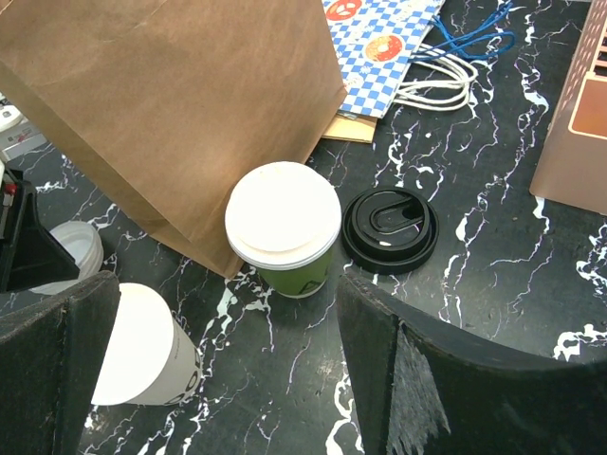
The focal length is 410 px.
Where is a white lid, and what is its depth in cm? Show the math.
Pixel: (282, 212)
Edge pixels: (226, 216), (340, 216)
Size in the image = 340 - 226 = 114 px
Actual size ≈ 8.7 cm
Distance = focal length · actual size / size in the image = 410 · 8.7 / 114 = 31.3 cm
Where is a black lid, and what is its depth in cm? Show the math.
Pixel: (391, 217)
Edge pixels: (390, 187), (390, 274)
Size in the image = 274 - 187 = 87 px
Actual size ≈ 8.6 cm
Distance = focal length · actual size / size in the image = 410 · 8.6 / 87 = 40.5 cm
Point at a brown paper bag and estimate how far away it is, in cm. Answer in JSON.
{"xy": [181, 92], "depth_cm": 25.8}
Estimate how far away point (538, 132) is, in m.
0.426
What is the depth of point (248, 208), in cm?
31.7
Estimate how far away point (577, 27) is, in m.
0.483
